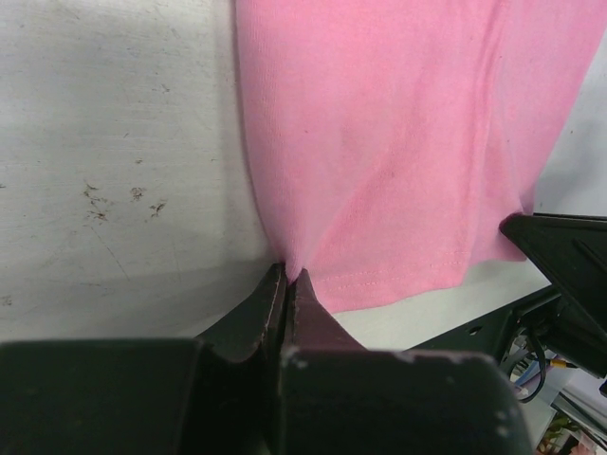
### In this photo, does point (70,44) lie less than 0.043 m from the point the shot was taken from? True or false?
false

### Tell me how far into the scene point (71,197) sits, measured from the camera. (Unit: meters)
0.098 m

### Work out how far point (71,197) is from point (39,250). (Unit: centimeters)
1.7 cm

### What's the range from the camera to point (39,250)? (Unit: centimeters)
9.8 cm

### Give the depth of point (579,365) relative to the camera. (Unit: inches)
14.3 in

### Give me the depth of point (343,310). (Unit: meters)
0.179 m

